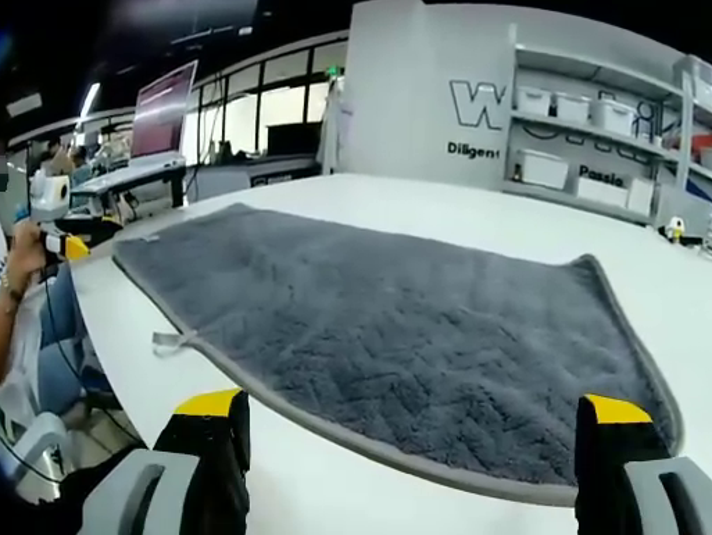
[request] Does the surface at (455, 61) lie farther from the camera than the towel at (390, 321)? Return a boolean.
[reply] True
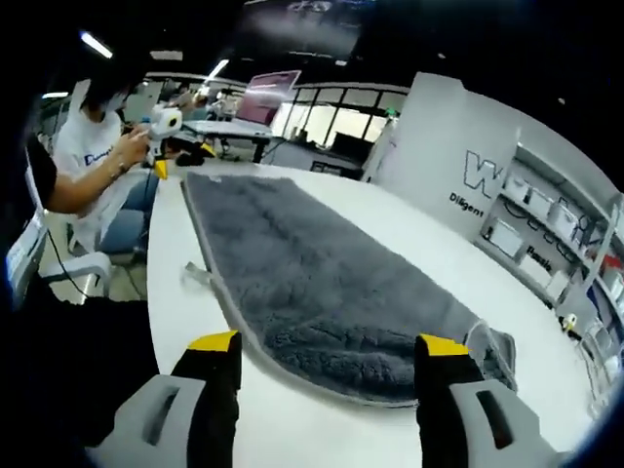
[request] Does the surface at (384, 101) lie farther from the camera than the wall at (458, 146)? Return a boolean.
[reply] True
